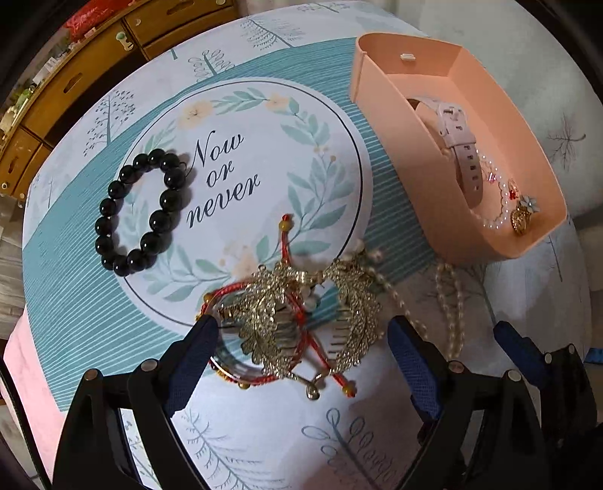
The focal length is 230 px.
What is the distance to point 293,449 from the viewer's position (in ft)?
0.36

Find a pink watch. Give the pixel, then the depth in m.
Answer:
(458, 143), 0.080 m

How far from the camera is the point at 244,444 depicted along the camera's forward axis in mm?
111

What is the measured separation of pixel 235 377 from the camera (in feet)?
0.39

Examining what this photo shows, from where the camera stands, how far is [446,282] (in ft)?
0.41

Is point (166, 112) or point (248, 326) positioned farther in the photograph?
point (166, 112)

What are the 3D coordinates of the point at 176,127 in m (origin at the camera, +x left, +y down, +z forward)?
(0.102, -0.105, 0.150)

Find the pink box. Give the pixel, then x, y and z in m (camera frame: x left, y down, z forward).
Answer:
(381, 113), at (-0.051, -0.089, 0.120)

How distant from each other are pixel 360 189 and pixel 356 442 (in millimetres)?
161

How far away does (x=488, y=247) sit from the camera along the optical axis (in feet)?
0.27

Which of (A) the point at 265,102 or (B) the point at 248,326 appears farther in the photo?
(A) the point at 265,102

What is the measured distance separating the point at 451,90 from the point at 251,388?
0.983ft

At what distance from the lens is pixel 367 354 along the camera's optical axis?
119mm

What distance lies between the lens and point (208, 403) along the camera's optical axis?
0.12 m

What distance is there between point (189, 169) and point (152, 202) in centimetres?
3.5

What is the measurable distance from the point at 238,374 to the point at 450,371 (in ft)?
0.36

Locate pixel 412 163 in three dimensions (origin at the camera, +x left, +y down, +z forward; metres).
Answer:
(-0.063, -0.052, 0.114)

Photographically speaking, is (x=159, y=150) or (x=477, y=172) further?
(x=159, y=150)

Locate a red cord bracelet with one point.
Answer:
(229, 289)

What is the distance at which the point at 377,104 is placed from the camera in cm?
12.0

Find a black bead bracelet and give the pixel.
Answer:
(140,211)
